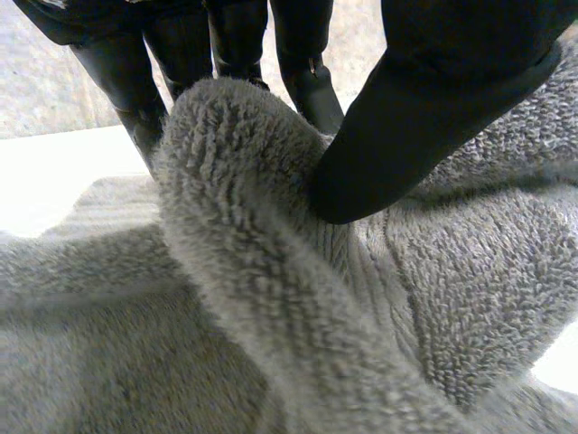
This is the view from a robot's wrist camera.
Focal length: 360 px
point (x=0, y=134) z-depth	50.4 cm
point (x=72, y=128) camera distance	54.8 cm
point (x=8, y=142) z-depth	49.5 cm
more distant of point (x=58, y=164) / point (x=8, y=145)	point (x=8, y=145)
